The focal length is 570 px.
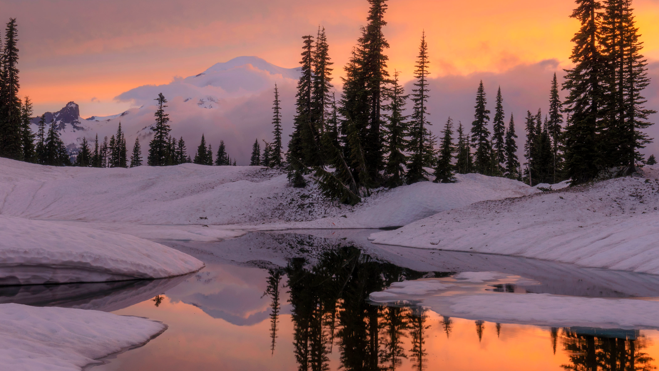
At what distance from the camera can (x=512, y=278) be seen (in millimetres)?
20999

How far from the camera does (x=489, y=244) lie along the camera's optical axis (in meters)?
31.0

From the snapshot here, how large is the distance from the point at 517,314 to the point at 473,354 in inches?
147

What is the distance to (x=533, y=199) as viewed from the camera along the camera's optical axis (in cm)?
3606

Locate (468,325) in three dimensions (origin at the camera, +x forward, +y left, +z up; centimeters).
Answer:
(1425, -325, -331)

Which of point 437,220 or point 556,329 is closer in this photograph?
point 556,329

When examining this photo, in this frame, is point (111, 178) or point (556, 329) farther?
point (111, 178)

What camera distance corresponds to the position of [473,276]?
21463 millimetres

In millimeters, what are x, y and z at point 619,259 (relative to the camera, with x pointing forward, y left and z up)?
(22938, -10786, -2726)

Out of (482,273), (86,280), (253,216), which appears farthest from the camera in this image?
(253,216)

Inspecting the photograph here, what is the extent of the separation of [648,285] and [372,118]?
36175 mm

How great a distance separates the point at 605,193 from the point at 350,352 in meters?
27.5

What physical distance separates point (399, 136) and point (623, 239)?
94.9 feet

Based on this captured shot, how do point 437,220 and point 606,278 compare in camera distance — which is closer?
point 606,278

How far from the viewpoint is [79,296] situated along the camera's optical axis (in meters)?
15.7

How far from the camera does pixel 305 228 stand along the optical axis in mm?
47118

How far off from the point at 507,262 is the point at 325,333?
50.1ft

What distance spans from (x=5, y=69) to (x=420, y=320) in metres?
73.2

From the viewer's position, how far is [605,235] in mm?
26010

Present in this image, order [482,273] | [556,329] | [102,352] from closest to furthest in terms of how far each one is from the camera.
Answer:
[102,352] → [556,329] → [482,273]

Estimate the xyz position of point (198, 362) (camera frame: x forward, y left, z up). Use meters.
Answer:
(10.40, 2.46, -3.24)

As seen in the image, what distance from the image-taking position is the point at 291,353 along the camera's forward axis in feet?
36.9

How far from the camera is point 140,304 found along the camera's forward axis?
15.3 meters
